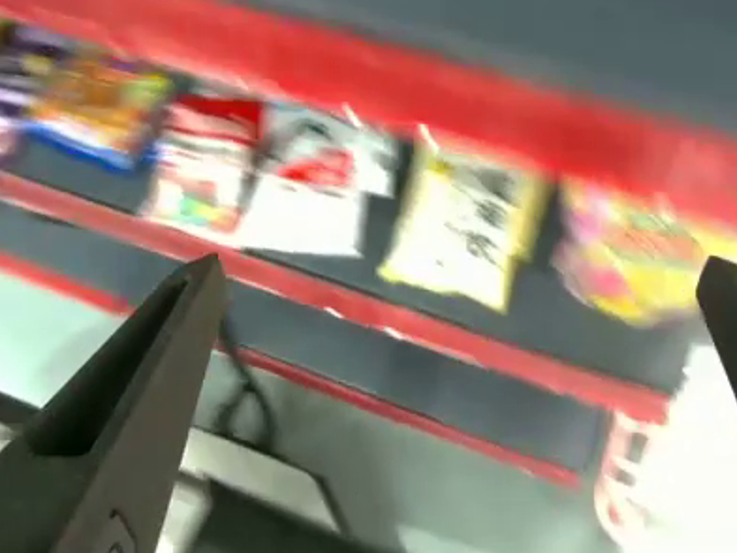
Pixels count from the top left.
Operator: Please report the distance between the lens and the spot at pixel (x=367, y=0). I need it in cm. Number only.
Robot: 29.4
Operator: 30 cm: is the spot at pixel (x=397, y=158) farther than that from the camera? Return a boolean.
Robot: True
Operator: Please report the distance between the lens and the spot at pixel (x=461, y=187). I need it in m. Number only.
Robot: 0.679
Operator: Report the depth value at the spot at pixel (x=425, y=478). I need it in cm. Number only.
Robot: 108.4
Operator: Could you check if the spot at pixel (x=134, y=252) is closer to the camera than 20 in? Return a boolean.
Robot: False
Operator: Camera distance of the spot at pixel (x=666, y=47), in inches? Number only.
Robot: 10.6
